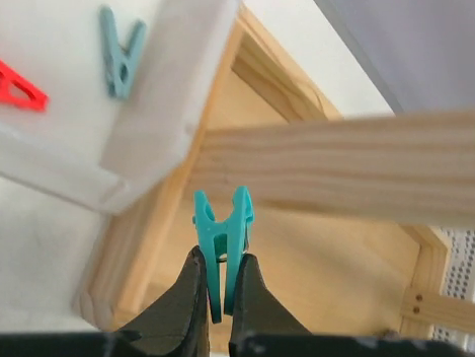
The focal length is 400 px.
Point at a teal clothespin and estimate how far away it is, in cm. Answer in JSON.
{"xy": [122, 62], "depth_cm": 25.8}
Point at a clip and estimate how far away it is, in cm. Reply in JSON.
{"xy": [7, 77], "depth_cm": 21.3}
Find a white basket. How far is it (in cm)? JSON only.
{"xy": [97, 149], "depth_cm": 26.2}
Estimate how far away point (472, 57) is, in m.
0.478
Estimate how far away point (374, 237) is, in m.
0.554
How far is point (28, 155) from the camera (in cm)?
20.2
